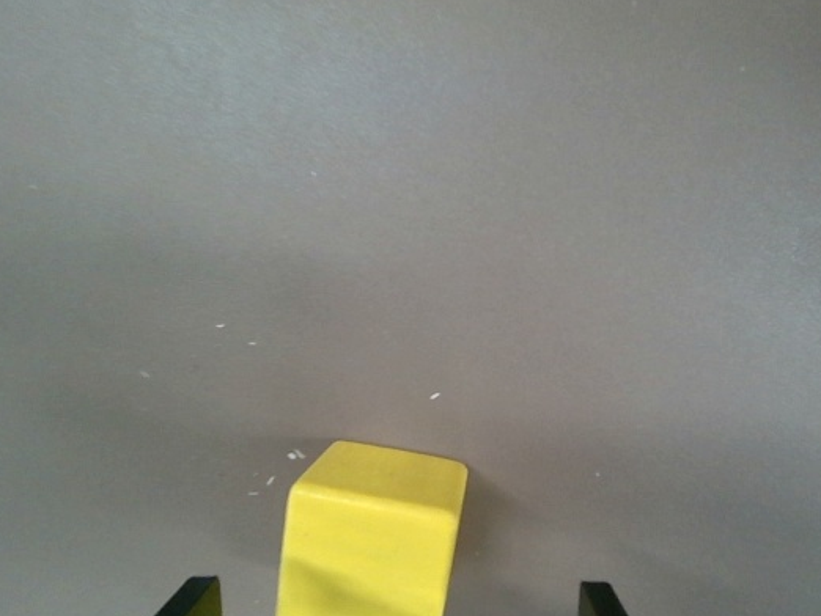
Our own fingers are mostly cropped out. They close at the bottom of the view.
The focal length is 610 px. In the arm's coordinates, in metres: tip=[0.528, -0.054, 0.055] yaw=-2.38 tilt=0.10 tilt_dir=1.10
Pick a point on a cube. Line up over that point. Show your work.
Cube: pixel (371, 550)
Spot straight below the gripper: (410, 580)
Offset right in the picture ≈ -0.011 m
Offset up in the picture ≈ 0.009 m
Picture right, in the arm's axes = (cos(yaw), sin(yaw)) = (cos(-2.38), sin(-2.38)) = (-0.724, -0.690)
Picture up, in the arm's axes = (-sin(yaw), cos(yaw)) = (0.690, -0.724)
Move = offset right × picture right + offset up × picture up = -0.011 × (-0.724, -0.690) + 0.009 × (0.690, -0.724) = (0.014, 0.001) m
Goal = tip + move = (0.528, -0.054) + (0.014, 0.001) = (0.542, -0.053) m
Length of the move = √(0.014² + 0.001²) = 0.014 m
Lined up before the move (within 0.02 m)? 0.014 < 0.02, so yes
